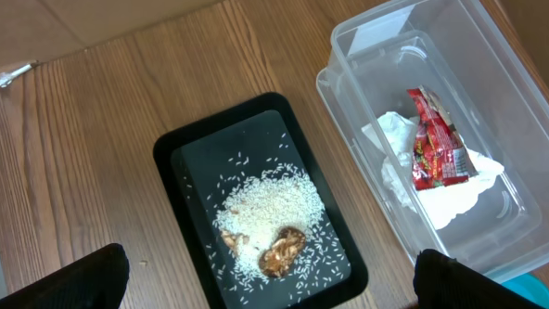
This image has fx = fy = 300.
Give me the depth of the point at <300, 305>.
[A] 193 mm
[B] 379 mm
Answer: [B] 379 mm
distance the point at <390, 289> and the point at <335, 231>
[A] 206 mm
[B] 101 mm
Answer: [B] 101 mm
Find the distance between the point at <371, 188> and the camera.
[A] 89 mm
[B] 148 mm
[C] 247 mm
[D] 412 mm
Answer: [D] 412 mm
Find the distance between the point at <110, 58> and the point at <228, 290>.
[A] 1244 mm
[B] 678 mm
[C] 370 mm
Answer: [C] 370 mm
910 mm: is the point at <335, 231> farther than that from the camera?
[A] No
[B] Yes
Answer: [A] No
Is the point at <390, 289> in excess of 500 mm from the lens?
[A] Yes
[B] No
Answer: [B] No
